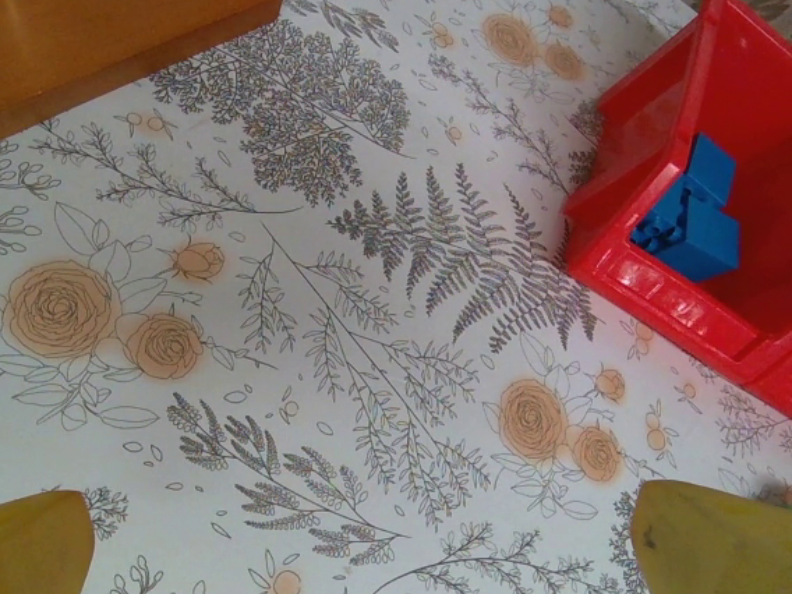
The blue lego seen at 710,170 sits 331mm from the gripper's fingertips.
